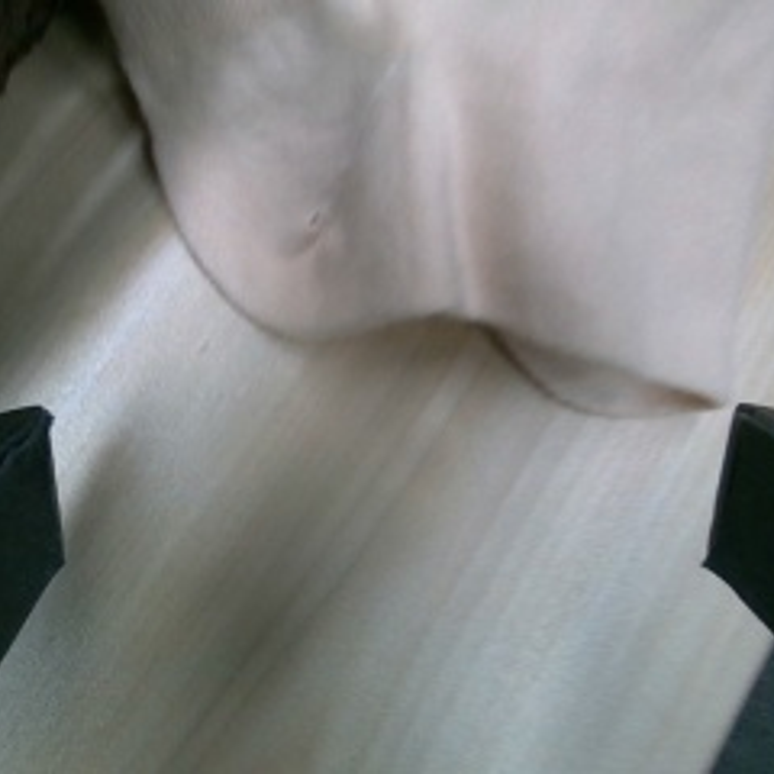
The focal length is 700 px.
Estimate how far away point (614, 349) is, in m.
0.109
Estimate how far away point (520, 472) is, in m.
0.134
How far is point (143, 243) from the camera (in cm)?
12.5
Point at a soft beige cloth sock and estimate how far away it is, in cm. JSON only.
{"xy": [475, 159], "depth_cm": 10.2}
